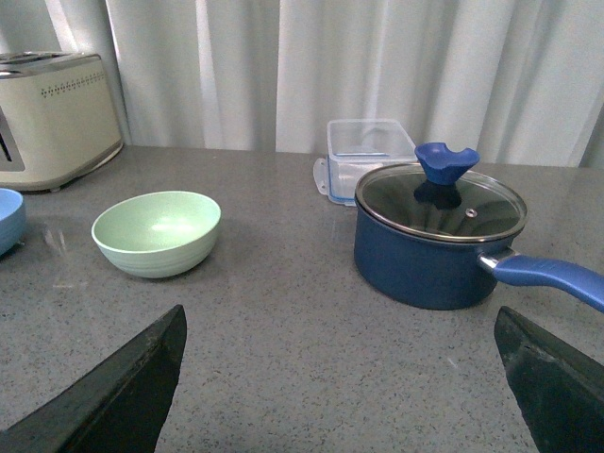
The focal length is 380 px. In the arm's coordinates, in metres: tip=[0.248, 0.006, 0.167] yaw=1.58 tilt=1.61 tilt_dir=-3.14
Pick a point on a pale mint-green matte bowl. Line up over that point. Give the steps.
Pale mint-green matte bowl: pixel (156, 235)
Spot straight below the gripper: below the image
Gap right in the image ≈ -0.192 m
Gap up in the image ≈ 0.330 m
Image right, in the arm's axes = (cos(yaw), sin(yaw)) = (cos(1.58), sin(1.58)) = (-0.009, 1.000)
Image up, in the arm's axes = (-sin(yaw), cos(yaw)) = (-1.000, -0.009)
Move = gap right * image right + gap up * image up = -0.192 * (-0.009, 1.000) + 0.330 * (-1.000, -0.009) = (-0.328, -0.195) m
Goal = tip + move = (0.248, 0.006) + (-0.328, -0.195) = (-0.080, -0.189) m
Length of the move = sqrt((-0.328)^2 + (-0.195)^2) = 0.382 m
Lined up to begin with (within 0.02 m)? 0.382 >= 0.02, so no
